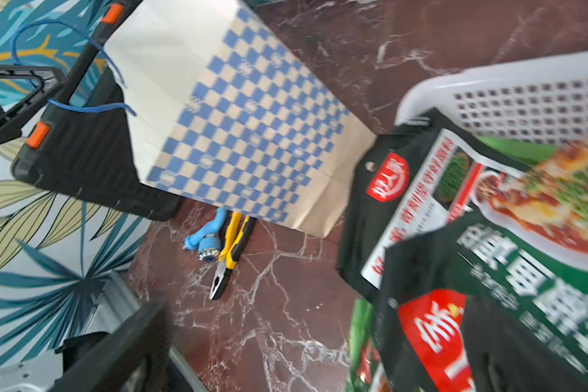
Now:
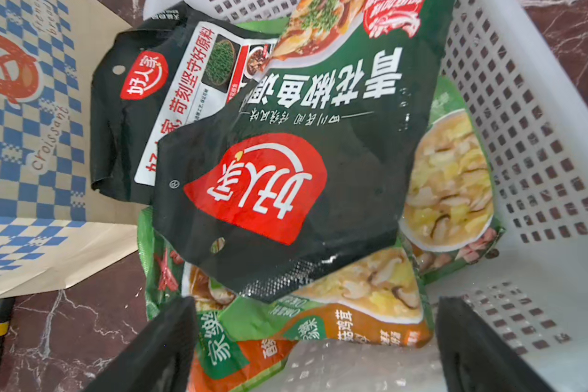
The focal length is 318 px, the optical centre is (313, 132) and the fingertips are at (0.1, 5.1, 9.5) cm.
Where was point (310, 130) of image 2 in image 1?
[540, 350]
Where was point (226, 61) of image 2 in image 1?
[457, 176]
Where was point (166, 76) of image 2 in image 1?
[405, 184]
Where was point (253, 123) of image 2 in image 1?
[473, 279]
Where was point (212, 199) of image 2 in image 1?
[419, 334]
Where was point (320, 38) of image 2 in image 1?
[580, 234]
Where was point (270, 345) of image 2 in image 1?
out of view
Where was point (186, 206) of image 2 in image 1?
[397, 329]
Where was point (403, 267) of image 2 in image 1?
out of view
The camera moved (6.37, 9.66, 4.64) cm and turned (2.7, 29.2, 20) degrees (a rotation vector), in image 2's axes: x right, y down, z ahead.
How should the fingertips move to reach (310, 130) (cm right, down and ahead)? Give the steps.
Match in image 1: (540, 350)
Lens distortion: small, but non-square pixels can throw off triangulation
Depth by eye ≈ 18.0 cm
Right of the camera = (x − centre x) × depth / focal length = (310 − 313) × 18.0 / 318 = -0.2 cm
Down from the camera = (y − centre y) × depth / focal length = (130 − 132) × 18.0 / 318 = -0.1 cm
From the fingertips = (right, down, depth) − fingertips = (-0.2, -0.1, 18.0) − (0.1, 5.1, 9.5) = (-0.3, -5.2, 8.5) cm
Between the fingers? no
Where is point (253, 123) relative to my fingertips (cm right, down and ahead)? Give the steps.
Match in image 1: (473, 279)
Lens distortion: small, but non-square pixels can throw off triangulation
Depth by eye ≈ 21.4 cm
Right of the camera = (x − centre x) × depth / focal length = (253 − 313) × 21.4 / 318 = -4.0 cm
Down from the camera = (y − centre y) × depth / focal length = (123 − 132) × 21.4 / 318 = -0.6 cm
From the fingertips = (right, down, depth) − fingertips = (-4.0, -0.6, 21.4) − (0.1, 5.1, 9.5) = (-4.1, -5.7, 11.9) cm
Between the fingers? no
